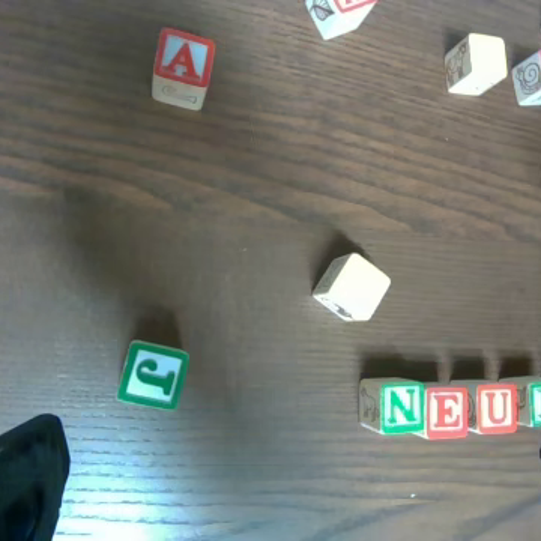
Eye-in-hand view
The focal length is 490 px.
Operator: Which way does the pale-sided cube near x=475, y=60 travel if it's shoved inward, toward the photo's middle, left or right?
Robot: left
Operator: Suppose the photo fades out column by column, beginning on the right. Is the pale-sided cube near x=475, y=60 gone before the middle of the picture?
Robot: yes
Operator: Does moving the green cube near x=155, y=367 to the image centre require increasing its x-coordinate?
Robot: yes
